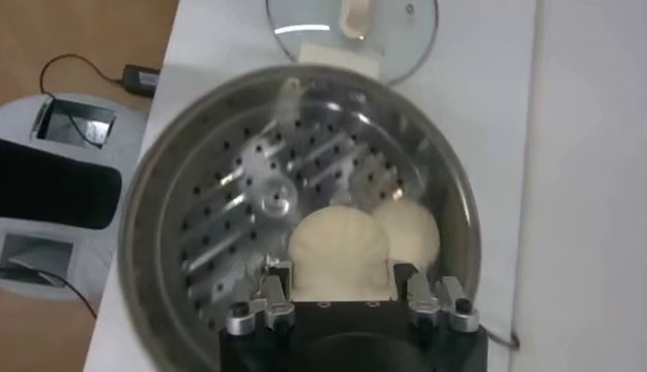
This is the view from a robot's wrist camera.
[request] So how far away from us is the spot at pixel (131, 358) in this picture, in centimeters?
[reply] 43.6
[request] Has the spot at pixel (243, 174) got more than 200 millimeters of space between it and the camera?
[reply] Yes.
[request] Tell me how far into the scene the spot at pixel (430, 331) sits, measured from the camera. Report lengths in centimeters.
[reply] 14.2
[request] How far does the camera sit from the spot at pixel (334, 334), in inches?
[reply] 5.4
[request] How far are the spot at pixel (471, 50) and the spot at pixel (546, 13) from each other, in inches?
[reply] 6.3
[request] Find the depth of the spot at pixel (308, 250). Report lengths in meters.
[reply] 0.231
